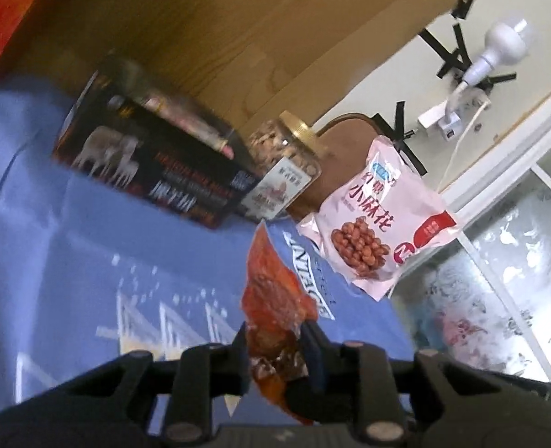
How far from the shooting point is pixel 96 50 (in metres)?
0.337

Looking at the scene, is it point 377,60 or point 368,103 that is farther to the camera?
point 368,103

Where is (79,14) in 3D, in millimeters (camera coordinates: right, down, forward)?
(-231, -253, 296)

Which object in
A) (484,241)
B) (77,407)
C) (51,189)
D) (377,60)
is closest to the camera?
(77,407)

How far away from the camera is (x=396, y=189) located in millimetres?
548

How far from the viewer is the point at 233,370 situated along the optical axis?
9.1 cm

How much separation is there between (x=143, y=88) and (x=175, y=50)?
0.316ft

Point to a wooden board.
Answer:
(253,28)

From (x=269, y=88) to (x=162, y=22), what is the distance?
181 mm

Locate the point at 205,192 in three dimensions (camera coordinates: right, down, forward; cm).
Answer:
(-7.0, -3.2, 33.6)

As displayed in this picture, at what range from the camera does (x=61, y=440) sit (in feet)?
0.154

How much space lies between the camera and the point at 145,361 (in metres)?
0.085

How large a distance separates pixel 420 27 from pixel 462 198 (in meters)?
0.454

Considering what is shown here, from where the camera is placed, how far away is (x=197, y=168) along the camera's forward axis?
0.313 meters

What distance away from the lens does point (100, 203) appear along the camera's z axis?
258 mm

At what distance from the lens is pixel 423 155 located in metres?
0.655

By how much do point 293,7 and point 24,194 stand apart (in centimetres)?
37.5

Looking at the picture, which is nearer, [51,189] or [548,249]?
[51,189]
